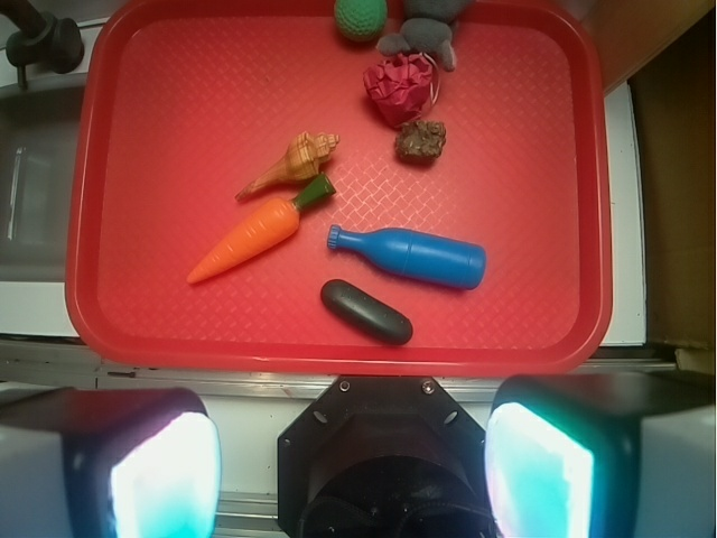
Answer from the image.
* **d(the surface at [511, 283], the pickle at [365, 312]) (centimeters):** 11.4
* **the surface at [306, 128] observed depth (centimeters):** 28.5
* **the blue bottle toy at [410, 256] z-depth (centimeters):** 25.3
